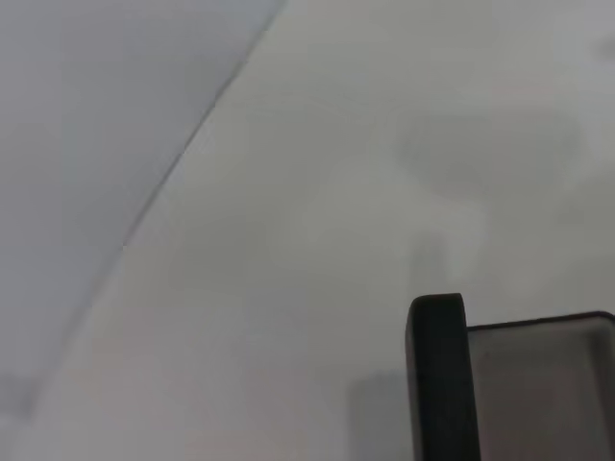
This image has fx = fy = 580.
Q1. camera to point (53, 191) distance pls
Use centimeters.
A1. 37.6

Q2. How far is the white table at (317, 221) from where the picture was taken, in centimeters?
A2. 39.7

Q3. What's the length of the vector from point (509, 129) to the white table at (317, 221), in centimeters?
A3. 14.1

Q4. Tell me the distance from the viewpoint to point (60, 274). Use centimeters.
A4. 40.3

Q5. what is distance of point (45, 266) to the camera
Use centimeters.
A5. 39.3

